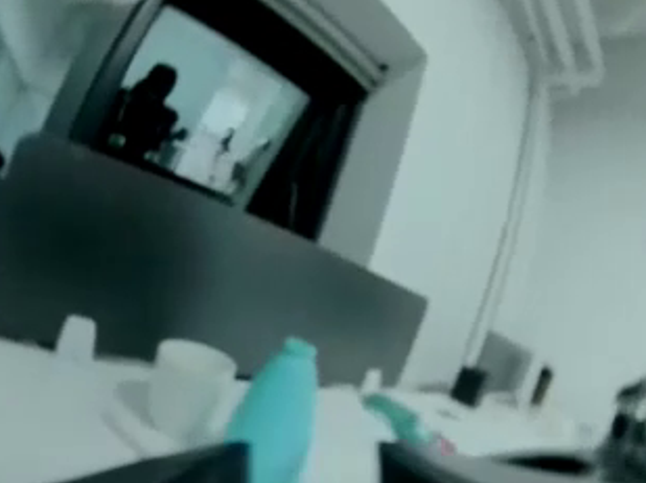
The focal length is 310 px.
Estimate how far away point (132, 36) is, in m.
0.59
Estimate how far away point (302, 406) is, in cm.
23.4
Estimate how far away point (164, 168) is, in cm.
95.5
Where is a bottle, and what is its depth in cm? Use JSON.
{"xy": [277, 412], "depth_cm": 22.6}
